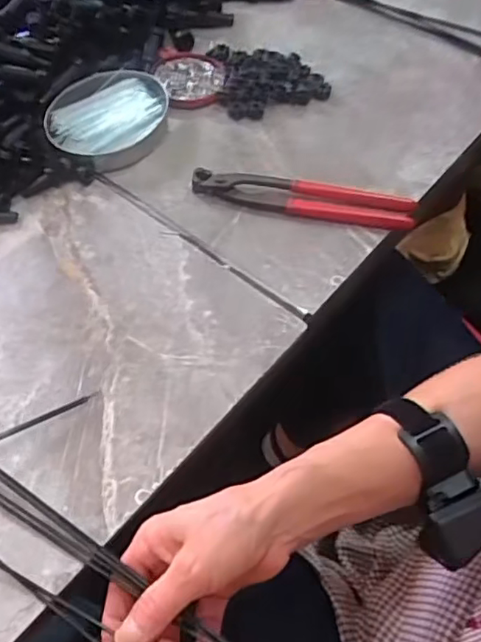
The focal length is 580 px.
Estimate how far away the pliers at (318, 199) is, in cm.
54.2
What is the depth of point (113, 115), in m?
0.605
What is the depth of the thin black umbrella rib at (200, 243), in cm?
53.4
